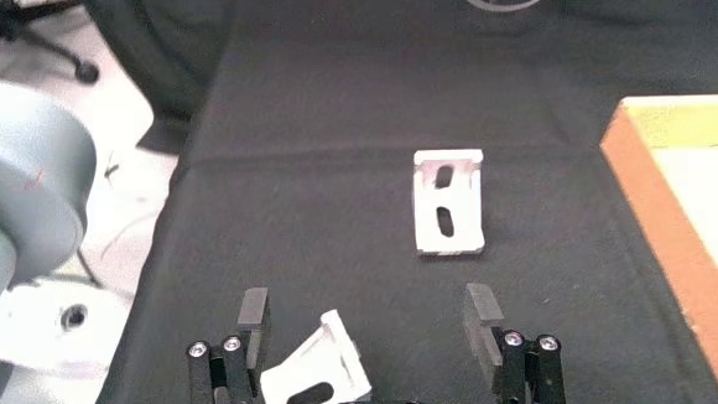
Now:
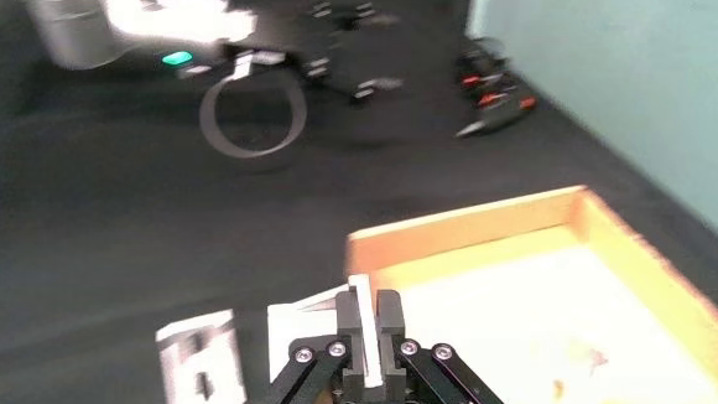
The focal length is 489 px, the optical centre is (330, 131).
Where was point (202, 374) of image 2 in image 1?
[443, 209]
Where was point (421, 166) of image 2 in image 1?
[699, 50]
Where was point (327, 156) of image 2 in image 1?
[576, 27]
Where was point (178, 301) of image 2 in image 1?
[415, 143]
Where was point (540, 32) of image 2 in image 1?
out of view
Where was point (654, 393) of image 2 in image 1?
out of view
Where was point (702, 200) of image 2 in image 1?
out of view
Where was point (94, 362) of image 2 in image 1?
[337, 180]
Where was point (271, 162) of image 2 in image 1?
[511, 27]
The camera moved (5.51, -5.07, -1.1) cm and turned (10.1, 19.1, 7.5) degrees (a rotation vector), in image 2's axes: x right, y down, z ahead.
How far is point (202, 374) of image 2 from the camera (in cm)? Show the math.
Same point in image 1: (443, 209)
Lens distortion: small
Without the rotation = (443, 209) rotated by (-10.1, -19.1, -7.5) degrees = (294, 293)
Parallax in x = 294 - 202 = 92 px
Pixels from centre = 294 - 330 = -36 px
Depth = (focal length * move right - pixels from centre * move ahead) / parallax = (489 * 5.51 - (-36) * (-1.1)) / 92 = (2694.39 - 39.6) / 92 = 2654.79 / 92 = 28.9 cm
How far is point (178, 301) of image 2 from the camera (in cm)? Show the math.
Same point in image 1: (415, 143)
Lens distortion: small
Without the rotation = (415, 143) rotated by (-10.1, -19.1, -7.5) degrees = (257, 230)
Parallax in x = 257 - 178 = 79 px
Pixels from centre = 257 - 330 = -73 px
Depth = (focal length * move right - pixels from centre * move ahead) / parallax = (489 * 5.51 - (-73) * (-1.1)) / 79 = (2694.39 - 80.3) / 79 = 2614.09 / 79 = 33.1 cm
